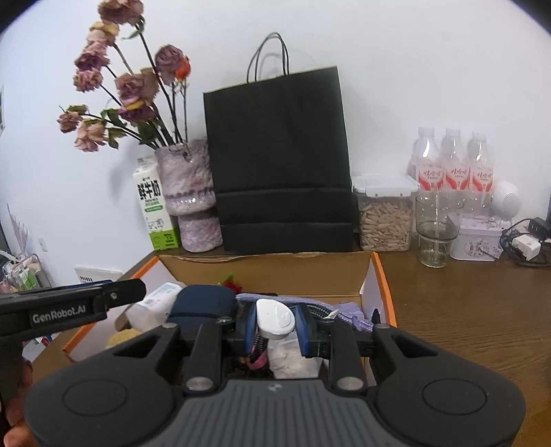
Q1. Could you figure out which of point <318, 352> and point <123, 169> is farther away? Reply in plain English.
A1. Point <123, 169> sits farther back.

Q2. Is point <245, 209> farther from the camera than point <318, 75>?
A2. yes

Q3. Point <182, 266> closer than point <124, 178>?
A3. yes

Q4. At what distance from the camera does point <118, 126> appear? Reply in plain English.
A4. Depth: 44.2 cm.

